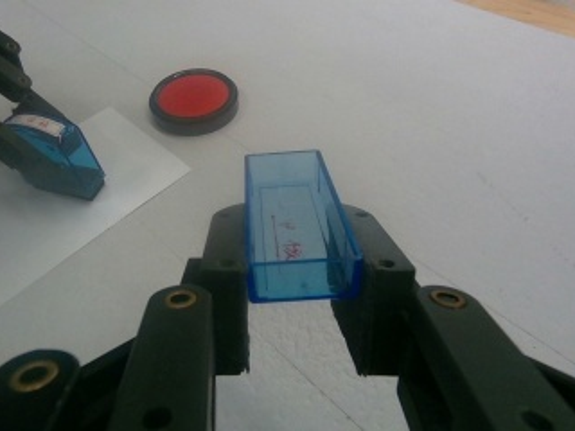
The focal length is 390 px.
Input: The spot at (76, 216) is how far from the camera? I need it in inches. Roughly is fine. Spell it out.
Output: Nine inches
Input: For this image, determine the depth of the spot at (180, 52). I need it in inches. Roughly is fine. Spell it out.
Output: Fourteen inches
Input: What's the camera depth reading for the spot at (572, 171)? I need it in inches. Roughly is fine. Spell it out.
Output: Eleven inches
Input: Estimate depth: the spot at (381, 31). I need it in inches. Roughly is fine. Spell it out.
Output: Fifteen inches
